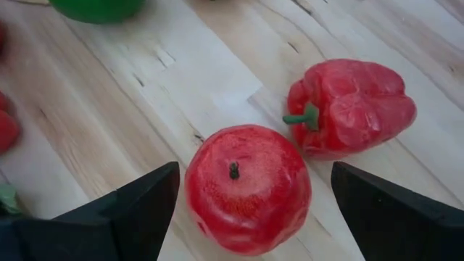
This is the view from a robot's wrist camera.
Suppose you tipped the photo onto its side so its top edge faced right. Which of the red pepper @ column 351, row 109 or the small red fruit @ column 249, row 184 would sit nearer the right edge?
The red pepper
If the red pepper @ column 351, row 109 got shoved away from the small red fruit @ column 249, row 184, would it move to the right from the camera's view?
Yes
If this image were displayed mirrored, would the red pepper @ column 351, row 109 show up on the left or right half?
Left
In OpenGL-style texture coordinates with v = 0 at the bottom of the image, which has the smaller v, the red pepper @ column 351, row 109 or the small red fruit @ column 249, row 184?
The small red fruit
